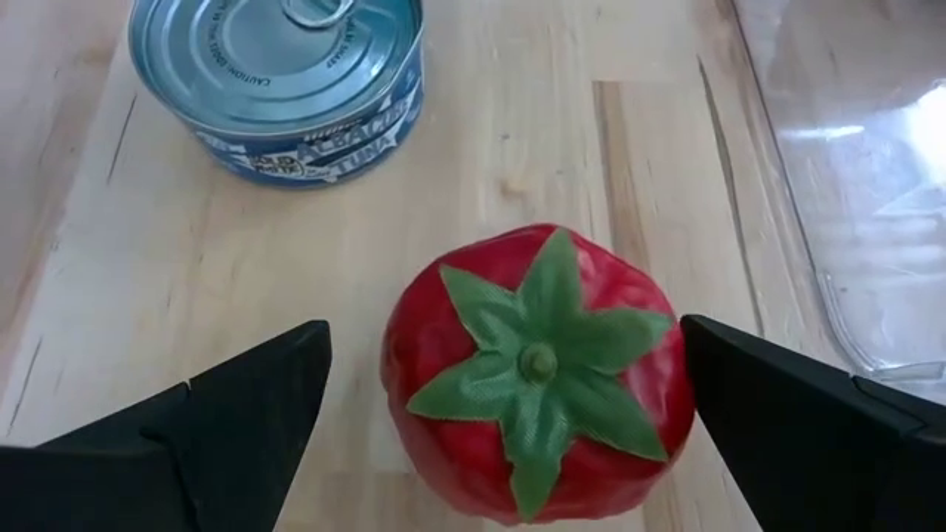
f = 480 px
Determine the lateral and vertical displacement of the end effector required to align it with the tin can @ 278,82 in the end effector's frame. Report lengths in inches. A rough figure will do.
left by 3 inches; up by 2 inches
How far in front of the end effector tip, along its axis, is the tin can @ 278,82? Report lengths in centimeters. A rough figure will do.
about 5 centimeters
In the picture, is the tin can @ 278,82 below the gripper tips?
no
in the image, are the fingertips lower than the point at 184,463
no
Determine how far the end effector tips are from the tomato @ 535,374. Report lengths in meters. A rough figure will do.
about 0.03 meters
